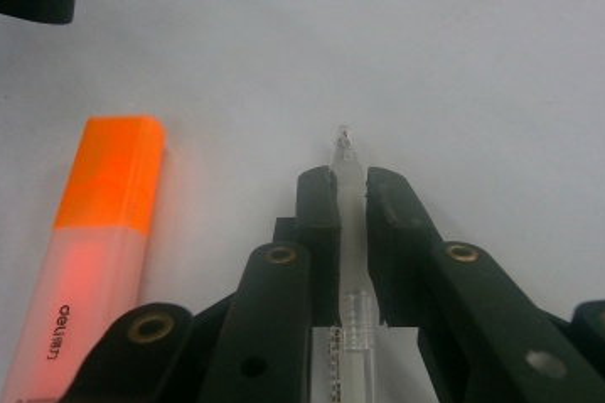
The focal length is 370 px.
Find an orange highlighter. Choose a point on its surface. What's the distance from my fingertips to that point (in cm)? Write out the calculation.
Where the fingertips would meet: pixel (352, 223), depth ≈ 11.2 cm
Orange highlighter: pixel (88, 280), depth ≈ 9.3 cm
Ahead = object depth - fingertip depth = 9.3 - 11.2 = -1.9 cm
Right of the fingertips ≈ -6.9 cm
Down from the fingertips ≈ 1.3 cm
Total distance = √(ahead² + right² + down²) = √((-1.9)² + (-6.9)² + 1.3²) = 7.3 cm
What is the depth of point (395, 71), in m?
0.150
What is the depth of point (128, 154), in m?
0.111
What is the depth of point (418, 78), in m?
0.148
